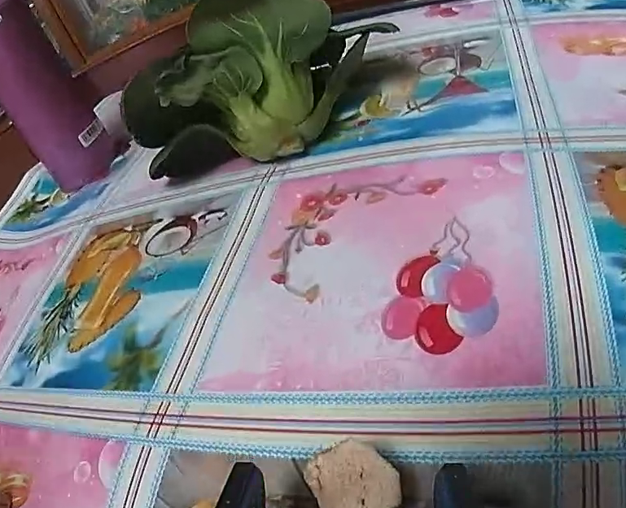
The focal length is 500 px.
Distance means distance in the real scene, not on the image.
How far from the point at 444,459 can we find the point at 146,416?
112mm

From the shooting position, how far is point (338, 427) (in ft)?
0.474

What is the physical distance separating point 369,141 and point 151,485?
0.646ft

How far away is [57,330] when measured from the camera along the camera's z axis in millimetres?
246

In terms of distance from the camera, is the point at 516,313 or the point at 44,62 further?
the point at 44,62

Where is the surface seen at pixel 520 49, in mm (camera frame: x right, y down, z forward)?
(128, -137, 286)

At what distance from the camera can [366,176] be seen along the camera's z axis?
0.238 metres

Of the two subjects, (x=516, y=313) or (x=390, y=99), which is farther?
(x=390, y=99)

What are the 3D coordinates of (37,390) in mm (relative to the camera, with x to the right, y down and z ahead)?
(-138, 61, 215)

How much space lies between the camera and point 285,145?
0.265 meters

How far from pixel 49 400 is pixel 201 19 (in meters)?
0.202

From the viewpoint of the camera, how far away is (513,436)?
12.2 cm

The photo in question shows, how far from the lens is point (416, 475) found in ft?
0.407

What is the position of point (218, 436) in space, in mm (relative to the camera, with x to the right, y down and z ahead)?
(-32, 60, 158)

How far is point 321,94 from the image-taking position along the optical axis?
27.9 cm

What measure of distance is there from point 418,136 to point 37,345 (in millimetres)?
232

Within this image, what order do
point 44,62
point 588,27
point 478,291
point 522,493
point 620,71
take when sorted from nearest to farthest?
1. point 522,493
2. point 478,291
3. point 620,71
4. point 588,27
5. point 44,62

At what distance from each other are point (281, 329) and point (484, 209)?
93mm

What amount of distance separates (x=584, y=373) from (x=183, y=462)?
132mm

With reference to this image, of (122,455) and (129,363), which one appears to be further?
(129,363)

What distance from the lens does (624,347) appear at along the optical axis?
12.8 cm

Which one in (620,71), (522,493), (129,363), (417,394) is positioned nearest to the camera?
(522,493)

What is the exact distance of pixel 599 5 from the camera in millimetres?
293
